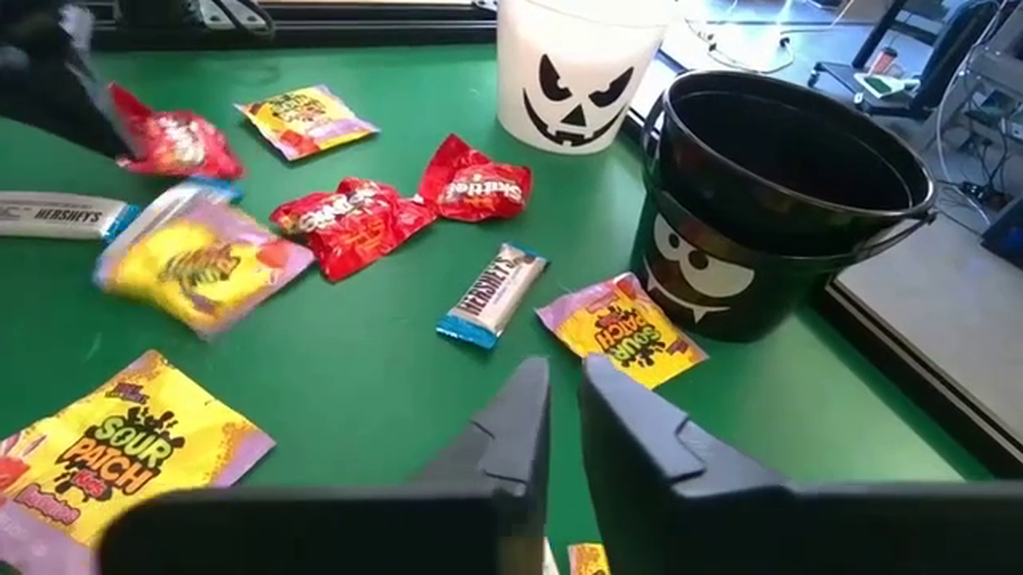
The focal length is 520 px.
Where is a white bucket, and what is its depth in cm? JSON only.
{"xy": [577, 45], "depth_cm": 37.4}
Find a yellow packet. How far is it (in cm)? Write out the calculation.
Pixel: (609, 321)
Edge pixels: (582, 291), (664, 381)
Size in the image = sqrt((664 - 582)**2 + (381 - 291)**2) = 122 px
Actual size ~ 7.1 cm
Distance from the camera = focal length * actual size / size in the image = 520 * 7.1 / 122 = 30.3 cm
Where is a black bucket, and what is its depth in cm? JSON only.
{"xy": [787, 170], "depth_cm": 35.2}
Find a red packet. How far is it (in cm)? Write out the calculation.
Pixel: (473, 190)
Edge pixels: (429, 166), (522, 209)
Size in the image = sqrt((522 - 429)**2 + (209 - 166)**2) = 102 px
Actual size ~ 7.6 cm
Distance from the camera = focal length * actual size / size in the image = 520 * 7.6 / 102 = 38.7 cm
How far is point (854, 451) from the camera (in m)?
0.283
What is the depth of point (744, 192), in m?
0.243
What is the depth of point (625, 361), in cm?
28.8
